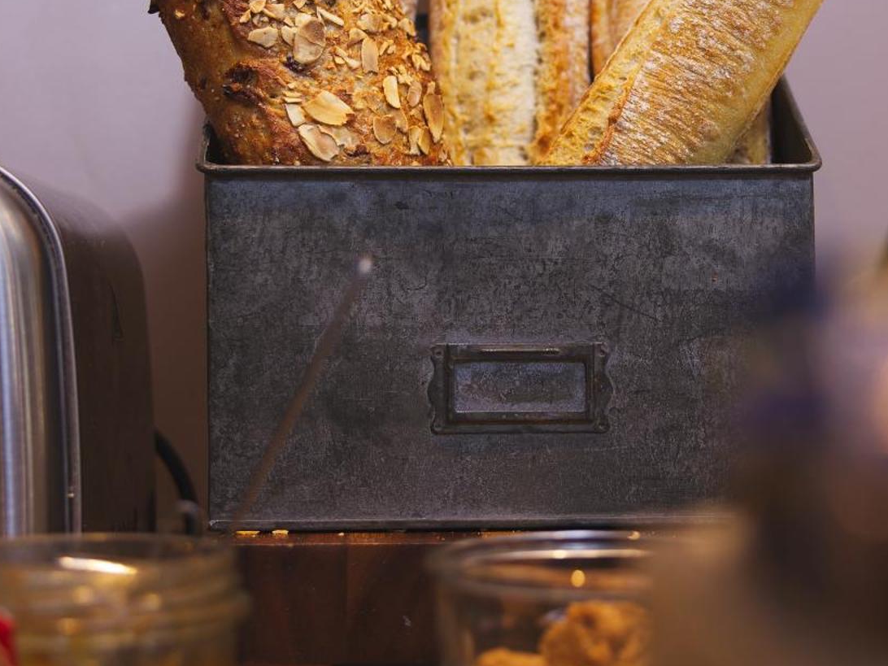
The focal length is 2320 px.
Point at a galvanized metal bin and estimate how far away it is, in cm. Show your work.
Pixel: (492, 334)
Opposite edges: (209, 378), (809, 276)
Size in the image = √((809 - 209)² + (378 - 276)²) = 609 px
Actual size ≈ 22.3 cm
Distance from the camera = focal length × actual size / size in the image = 2320 × 22.3 / 609 = 85.0 cm
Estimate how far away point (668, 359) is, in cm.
85.4
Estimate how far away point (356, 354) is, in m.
0.845
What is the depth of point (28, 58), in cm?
113.4
